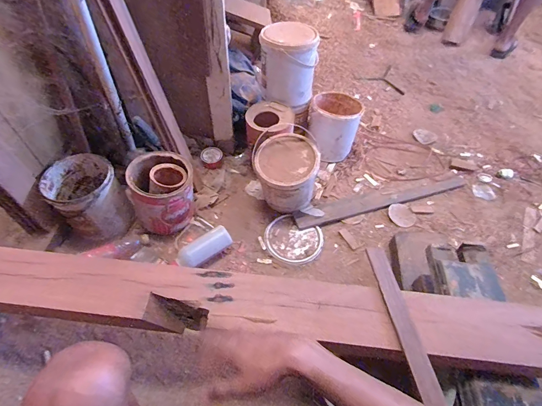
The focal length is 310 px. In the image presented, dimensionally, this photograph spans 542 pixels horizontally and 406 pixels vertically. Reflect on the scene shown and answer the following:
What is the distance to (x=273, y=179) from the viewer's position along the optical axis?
89.6 cm

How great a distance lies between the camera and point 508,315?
0.549 metres

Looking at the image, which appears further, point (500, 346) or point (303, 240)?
point (303, 240)

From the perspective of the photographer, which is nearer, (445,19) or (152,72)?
(152,72)

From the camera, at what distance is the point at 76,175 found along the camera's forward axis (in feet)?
3.060

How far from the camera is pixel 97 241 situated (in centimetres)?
92.2

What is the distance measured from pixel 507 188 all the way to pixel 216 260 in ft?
3.404

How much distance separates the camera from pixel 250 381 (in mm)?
349

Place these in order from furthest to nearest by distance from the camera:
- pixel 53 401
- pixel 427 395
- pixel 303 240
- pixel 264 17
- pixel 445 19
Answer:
pixel 445 19, pixel 264 17, pixel 303 240, pixel 427 395, pixel 53 401

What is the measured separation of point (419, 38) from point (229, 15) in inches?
48.64

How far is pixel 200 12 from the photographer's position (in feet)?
2.676

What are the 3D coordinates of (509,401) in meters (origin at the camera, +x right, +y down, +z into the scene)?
(0.405, 0.338, 0.530)

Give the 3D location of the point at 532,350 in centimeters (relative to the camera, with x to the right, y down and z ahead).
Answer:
(43.9, 24.7, 52.5)

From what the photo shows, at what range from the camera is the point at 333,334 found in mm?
530

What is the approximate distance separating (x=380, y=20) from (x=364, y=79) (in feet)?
2.490

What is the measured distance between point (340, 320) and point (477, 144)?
3.671ft

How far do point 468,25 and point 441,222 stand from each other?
4.342 ft

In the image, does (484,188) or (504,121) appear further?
(504,121)

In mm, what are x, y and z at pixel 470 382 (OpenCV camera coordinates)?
(357, 320, 558)

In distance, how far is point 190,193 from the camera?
0.924 m

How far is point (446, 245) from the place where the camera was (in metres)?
0.738

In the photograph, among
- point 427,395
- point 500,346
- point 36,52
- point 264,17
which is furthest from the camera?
point 264,17
